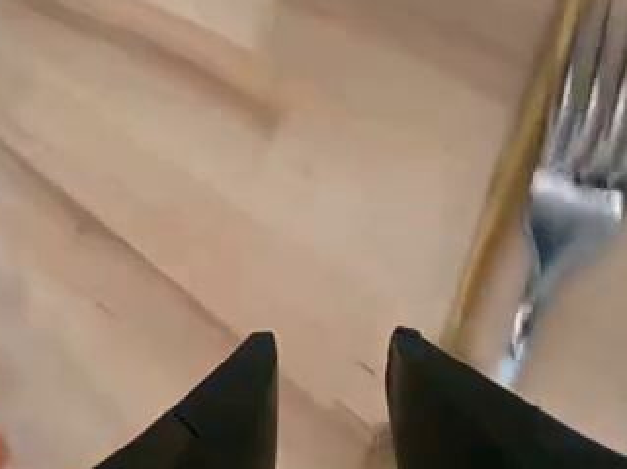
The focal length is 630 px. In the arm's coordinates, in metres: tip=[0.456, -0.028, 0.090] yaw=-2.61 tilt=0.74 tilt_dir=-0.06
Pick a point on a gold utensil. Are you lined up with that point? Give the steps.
Gold utensil: pixel (532, 155)
Spot straight below the gripper: (499, 319)
Gap right in the image ≈ 0.010 m
Gap up in the image ≈ 0.045 m
Image right, in the arm's axes = (cos(yaw), sin(yaw)) = (cos(-2.61), sin(-2.61)) = (-0.862, -0.507)
Image up, in the arm's axes = (-sin(yaw), cos(yaw)) = (0.507, -0.862)
Move = gap right × image right + gap up × image up = 0.010 × (-0.862, -0.507) + 0.045 × (0.507, -0.862) = (0.014, -0.044) m
Target = tip + move = (0.456, -0.028) + (0.014, -0.044) = (0.470, -0.072) m
Distance to move = √(0.014² + (-0.044)²) = 0.046 m
Lined up (within 0.02 m)? 0.046 ≥ 0.02, so no
